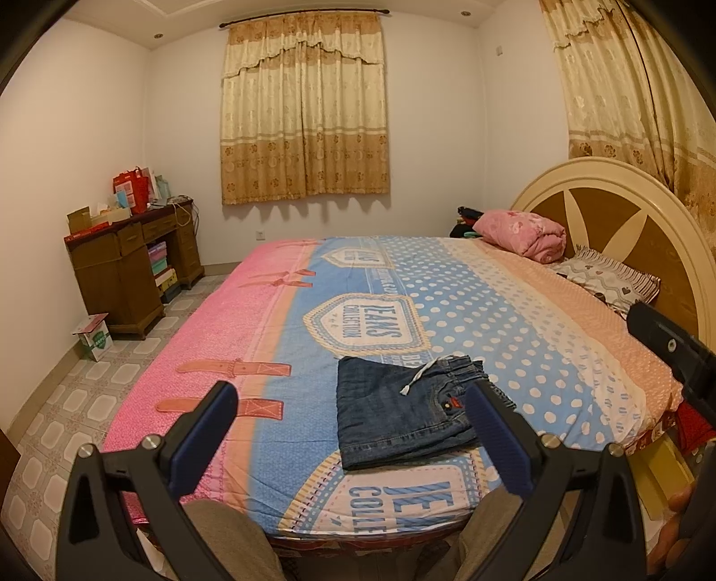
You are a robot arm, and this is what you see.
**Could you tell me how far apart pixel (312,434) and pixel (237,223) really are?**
About 241 centimetres.

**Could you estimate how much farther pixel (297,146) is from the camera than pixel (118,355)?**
About 74 centimetres.

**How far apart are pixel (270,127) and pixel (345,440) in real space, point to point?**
About 245 centimetres.

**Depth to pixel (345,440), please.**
About 42 centimetres.

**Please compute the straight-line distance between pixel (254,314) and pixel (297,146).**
About 189 centimetres.

